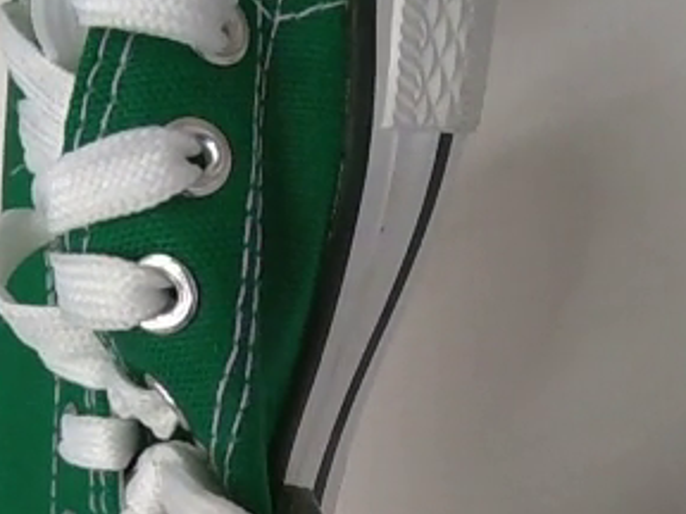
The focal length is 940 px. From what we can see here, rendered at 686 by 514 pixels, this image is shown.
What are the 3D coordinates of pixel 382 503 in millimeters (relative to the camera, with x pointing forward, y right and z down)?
(281, 12, 76)

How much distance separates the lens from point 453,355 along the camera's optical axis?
0.28 meters

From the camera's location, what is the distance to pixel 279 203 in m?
0.12

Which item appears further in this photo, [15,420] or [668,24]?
[668,24]

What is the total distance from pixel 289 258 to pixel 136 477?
3.6 cm

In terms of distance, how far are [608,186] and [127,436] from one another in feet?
0.60

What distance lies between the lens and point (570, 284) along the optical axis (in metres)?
0.27

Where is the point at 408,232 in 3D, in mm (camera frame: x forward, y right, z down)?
(125, 8, -3)

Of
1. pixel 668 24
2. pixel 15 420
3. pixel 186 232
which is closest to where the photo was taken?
pixel 186 232

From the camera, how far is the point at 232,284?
0.391ft

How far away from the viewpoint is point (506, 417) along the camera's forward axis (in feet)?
0.90

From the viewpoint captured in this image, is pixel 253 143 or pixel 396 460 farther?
pixel 396 460

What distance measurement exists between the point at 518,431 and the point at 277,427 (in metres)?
0.17

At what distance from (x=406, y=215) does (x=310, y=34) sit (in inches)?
1.02

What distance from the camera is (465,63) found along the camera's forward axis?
12.4 cm

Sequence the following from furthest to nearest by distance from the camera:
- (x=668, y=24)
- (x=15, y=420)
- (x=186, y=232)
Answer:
1. (x=668, y=24)
2. (x=15, y=420)
3. (x=186, y=232)

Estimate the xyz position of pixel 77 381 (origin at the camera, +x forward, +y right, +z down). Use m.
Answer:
(0.137, -0.040, 0.019)

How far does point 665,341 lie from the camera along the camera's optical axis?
0.26 m

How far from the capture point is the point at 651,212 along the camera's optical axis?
0.882 feet

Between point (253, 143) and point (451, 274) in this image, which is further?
point (451, 274)

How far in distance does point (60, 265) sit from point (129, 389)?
0.76 inches

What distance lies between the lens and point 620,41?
0.904 feet
